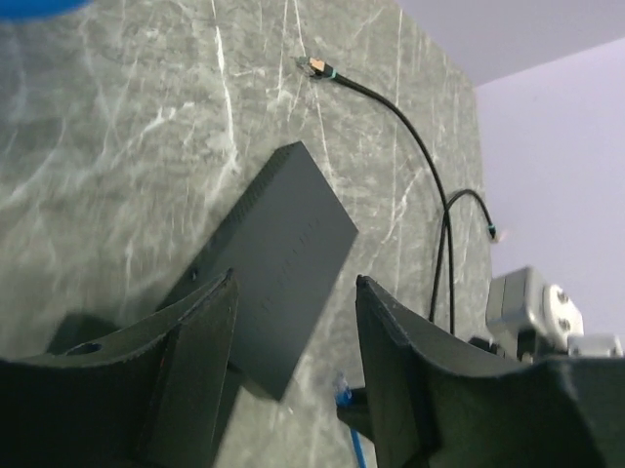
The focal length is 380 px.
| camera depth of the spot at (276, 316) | 25.3 cm |
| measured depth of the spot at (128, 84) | 21.3 cm |
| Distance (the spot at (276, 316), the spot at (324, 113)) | 20.0 cm |
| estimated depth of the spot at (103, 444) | 6.1 cm |
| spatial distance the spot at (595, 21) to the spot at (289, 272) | 67.6 cm |
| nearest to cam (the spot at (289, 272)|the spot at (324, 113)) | the spot at (289, 272) |
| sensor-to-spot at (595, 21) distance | 59.8 cm |
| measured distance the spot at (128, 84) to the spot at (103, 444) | 20.6 cm |
